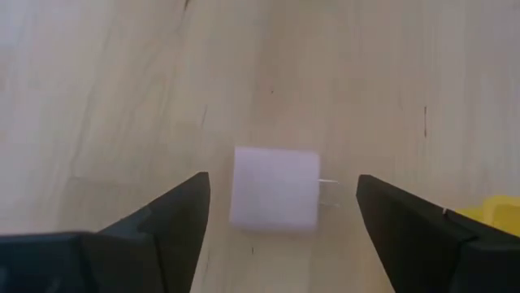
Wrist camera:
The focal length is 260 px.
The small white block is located 2 centimeters from the end effector's fingertips.
